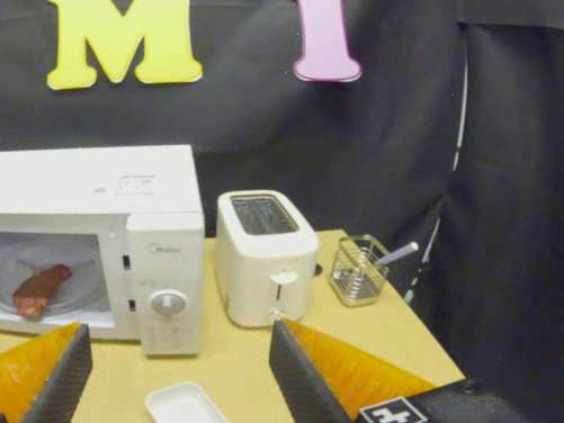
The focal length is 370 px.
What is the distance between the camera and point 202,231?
1.218 ft

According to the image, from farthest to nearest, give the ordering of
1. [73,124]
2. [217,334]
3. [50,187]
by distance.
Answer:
1. [73,124]
2. [217,334]
3. [50,187]

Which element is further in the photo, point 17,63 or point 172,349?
point 17,63

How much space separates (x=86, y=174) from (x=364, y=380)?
0.469 m

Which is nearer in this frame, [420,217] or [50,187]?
[50,187]

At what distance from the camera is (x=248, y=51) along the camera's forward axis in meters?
0.780

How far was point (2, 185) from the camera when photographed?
0.378 metres

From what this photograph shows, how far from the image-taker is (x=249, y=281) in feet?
1.675

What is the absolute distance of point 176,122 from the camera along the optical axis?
2.610 ft

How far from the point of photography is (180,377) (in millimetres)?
438

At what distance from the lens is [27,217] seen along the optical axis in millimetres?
325

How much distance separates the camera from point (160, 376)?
0.432 meters

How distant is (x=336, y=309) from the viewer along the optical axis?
626 mm

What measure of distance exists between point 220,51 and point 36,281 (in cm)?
69.0

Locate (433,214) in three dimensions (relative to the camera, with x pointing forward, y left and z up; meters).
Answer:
(1.119, -0.512, -0.018)

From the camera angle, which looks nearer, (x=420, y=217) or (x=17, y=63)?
(x=17, y=63)

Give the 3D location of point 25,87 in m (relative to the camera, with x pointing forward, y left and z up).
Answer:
(0.610, 0.560, 0.324)

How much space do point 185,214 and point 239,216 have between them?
0.211 meters

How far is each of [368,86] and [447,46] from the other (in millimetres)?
323

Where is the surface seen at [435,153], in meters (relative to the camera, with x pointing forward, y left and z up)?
(1.011, -0.477, 0.182)

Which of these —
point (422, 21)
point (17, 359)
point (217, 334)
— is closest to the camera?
point (17, 359)

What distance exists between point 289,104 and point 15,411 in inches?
34.43

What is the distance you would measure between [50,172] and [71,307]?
0.243 meters
